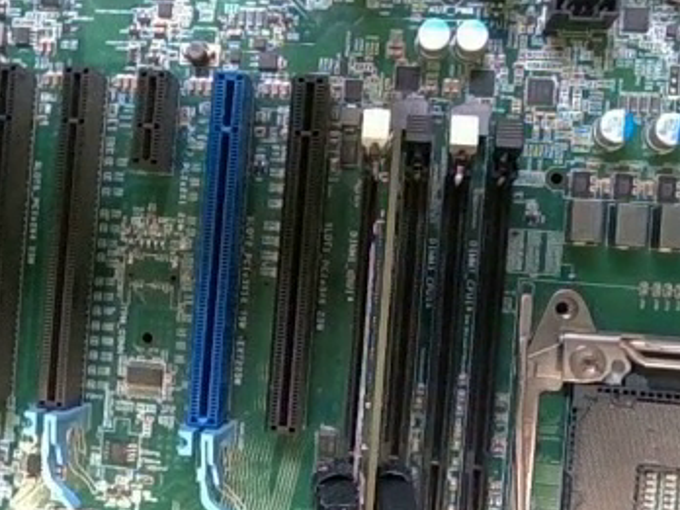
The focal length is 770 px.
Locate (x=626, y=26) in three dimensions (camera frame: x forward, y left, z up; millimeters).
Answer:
(196, -71, 57)

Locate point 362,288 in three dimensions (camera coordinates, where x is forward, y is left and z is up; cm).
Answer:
(19.7, -0.6, -0.9)

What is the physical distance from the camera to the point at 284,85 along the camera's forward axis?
0.203 metres

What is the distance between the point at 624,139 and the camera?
189mm

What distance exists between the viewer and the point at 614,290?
0.193 m

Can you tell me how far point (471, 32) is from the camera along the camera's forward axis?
19.1 cm

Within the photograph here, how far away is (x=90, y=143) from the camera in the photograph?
0.202m

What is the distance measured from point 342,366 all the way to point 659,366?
77 mm

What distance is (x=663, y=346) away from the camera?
0.623 ft

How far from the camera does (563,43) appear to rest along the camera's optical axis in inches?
7.78

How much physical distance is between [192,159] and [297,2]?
0.050 m

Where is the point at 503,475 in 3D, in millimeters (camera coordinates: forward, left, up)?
(192, -40, -55)

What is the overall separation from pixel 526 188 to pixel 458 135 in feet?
0.092

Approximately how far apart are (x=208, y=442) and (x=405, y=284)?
0.207ft

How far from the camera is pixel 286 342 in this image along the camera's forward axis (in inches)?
7.70

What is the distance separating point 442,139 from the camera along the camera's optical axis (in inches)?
7.72

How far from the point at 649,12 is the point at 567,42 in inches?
0.83

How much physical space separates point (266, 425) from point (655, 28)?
0.456 feet
